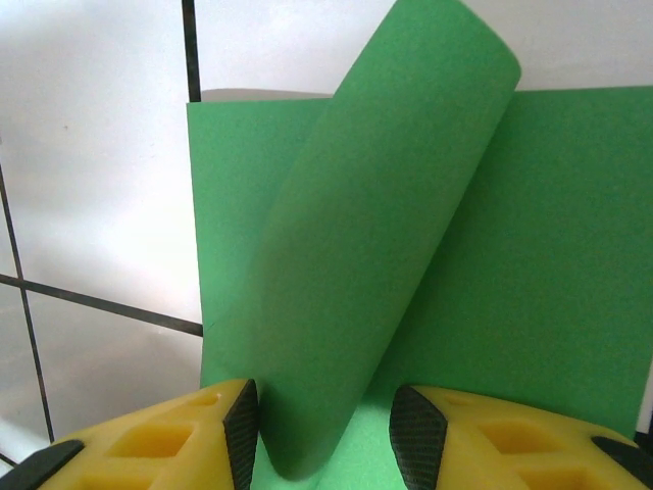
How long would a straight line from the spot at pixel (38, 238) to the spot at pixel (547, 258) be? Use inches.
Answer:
5.9 inches
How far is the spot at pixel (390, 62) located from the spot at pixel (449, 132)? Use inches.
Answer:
0.6 inches
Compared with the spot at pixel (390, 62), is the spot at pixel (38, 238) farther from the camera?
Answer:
yep
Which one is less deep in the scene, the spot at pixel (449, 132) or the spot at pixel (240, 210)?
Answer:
the spot at pixel (449, 132)
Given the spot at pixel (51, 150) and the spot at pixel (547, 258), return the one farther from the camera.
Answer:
the spot at pixel (51, 150)
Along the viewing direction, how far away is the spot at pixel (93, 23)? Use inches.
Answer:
3.9 inches
